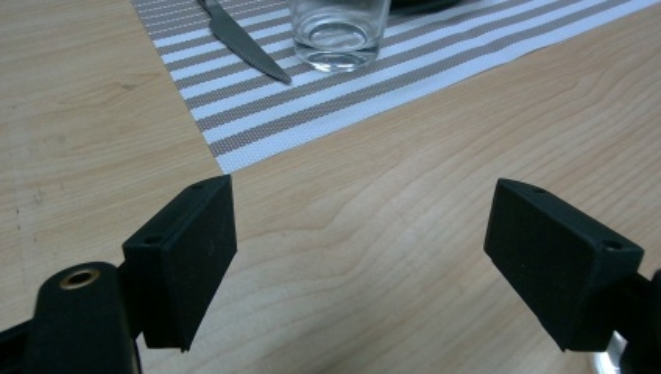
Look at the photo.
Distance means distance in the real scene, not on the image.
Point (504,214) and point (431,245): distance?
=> roughly 6.9 cm
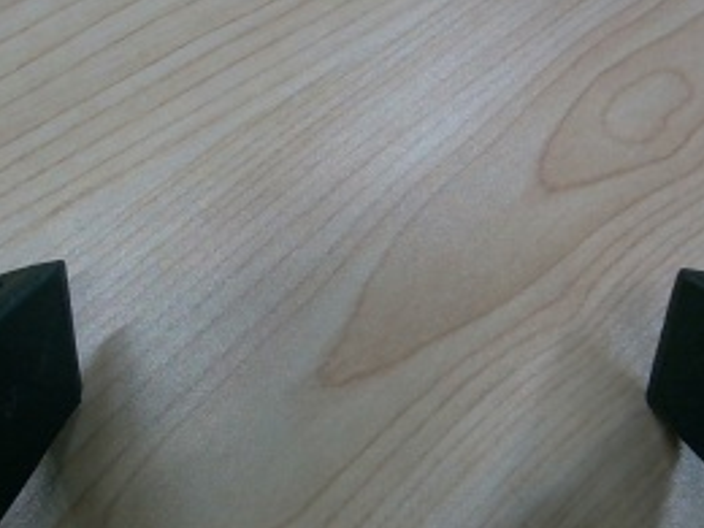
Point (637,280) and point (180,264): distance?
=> roughly 8.2 cm
